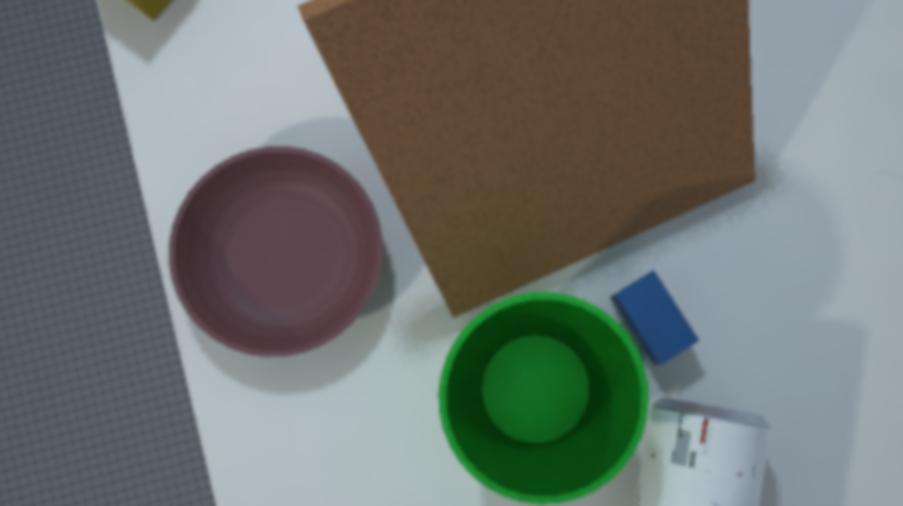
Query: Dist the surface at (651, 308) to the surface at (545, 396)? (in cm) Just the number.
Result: 6.7
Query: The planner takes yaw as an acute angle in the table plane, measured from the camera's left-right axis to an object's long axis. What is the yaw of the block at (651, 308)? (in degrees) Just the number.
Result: 59
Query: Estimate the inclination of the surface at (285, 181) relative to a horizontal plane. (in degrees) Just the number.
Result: 36
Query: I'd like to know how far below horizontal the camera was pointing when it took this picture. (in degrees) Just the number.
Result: 81
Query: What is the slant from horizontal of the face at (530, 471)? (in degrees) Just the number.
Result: 80
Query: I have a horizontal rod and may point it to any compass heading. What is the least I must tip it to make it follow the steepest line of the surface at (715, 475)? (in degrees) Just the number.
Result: 2
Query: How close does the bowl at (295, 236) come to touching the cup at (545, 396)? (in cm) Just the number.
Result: 5.6
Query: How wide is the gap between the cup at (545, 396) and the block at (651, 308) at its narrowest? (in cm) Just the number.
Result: 2.3
